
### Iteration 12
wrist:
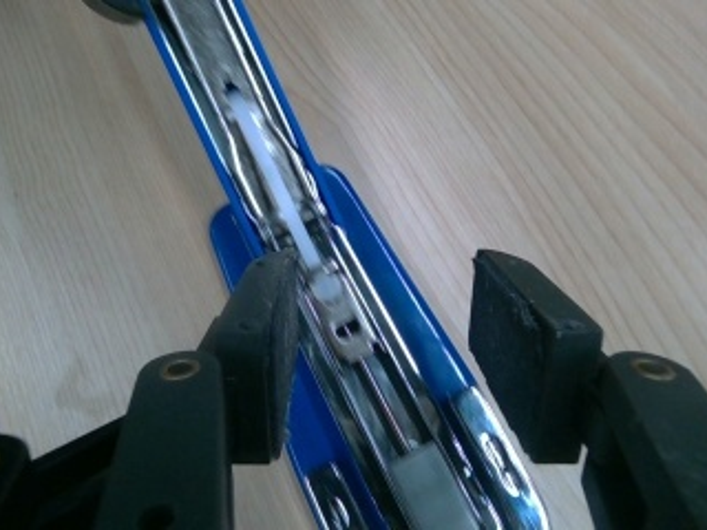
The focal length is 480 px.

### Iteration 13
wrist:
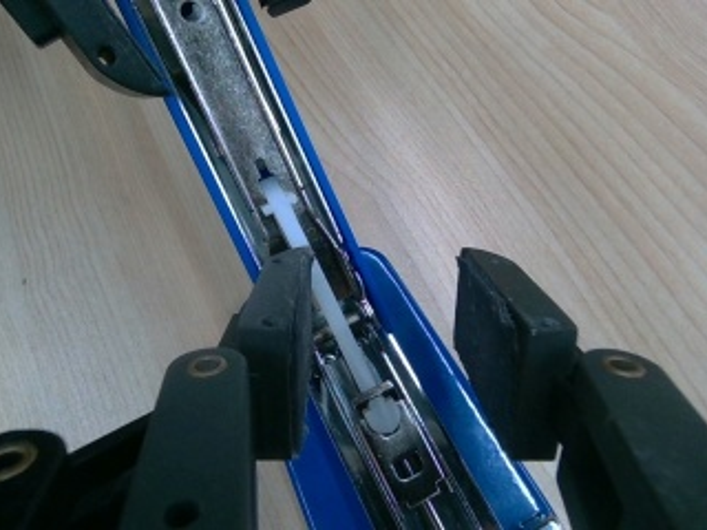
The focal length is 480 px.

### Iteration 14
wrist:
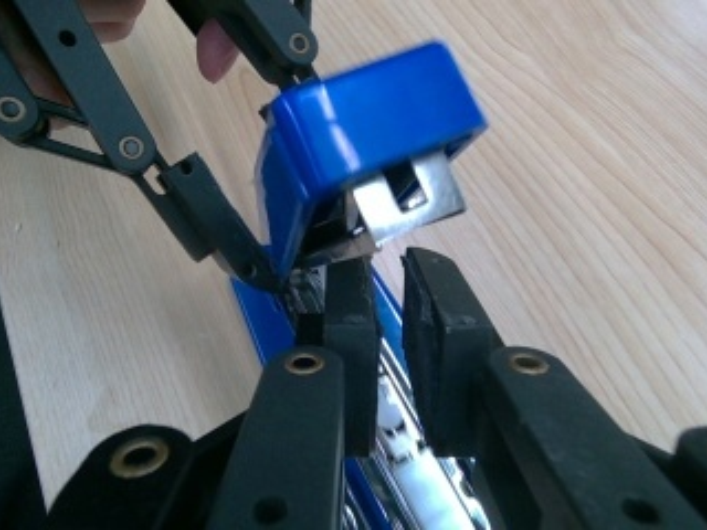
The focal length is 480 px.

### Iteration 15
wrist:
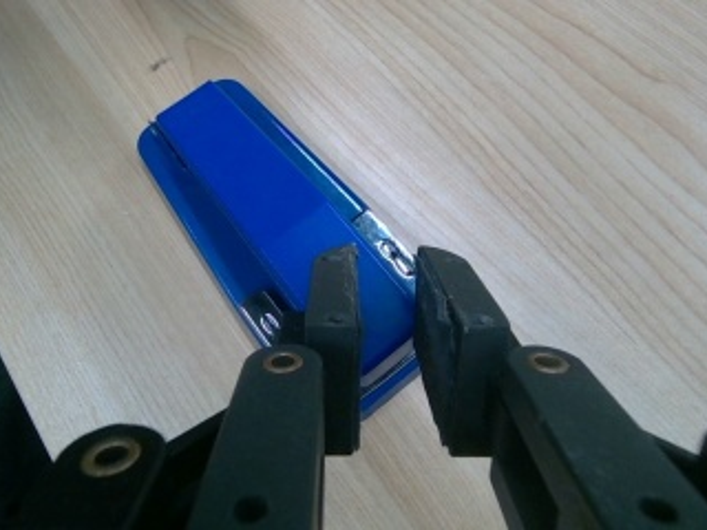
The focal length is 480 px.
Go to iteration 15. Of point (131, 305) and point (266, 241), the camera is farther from point (131, 305).
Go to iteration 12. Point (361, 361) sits 120 mm from the camera.
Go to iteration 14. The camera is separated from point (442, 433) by 75 mm.
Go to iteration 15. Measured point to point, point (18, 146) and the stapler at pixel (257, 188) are 130 mm apart.
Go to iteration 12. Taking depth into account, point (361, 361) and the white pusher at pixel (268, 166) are 59 mm apart.
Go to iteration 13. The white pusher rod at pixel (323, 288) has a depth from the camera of 99 mm.
